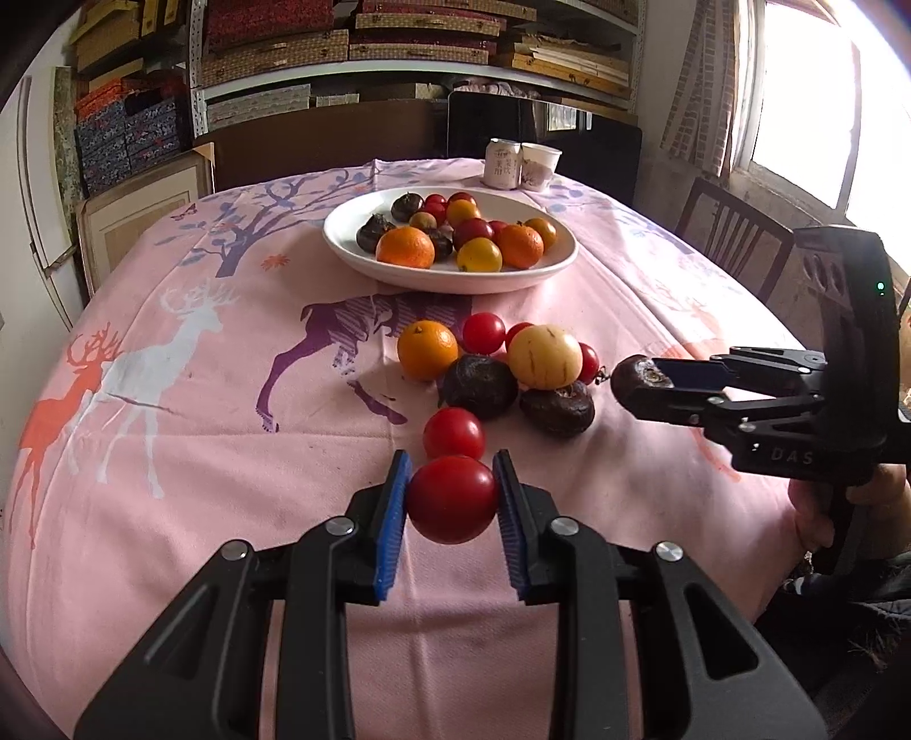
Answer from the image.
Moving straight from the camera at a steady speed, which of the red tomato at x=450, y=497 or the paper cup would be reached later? The paper cup
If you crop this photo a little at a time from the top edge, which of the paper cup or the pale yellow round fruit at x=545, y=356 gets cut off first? The paper cup
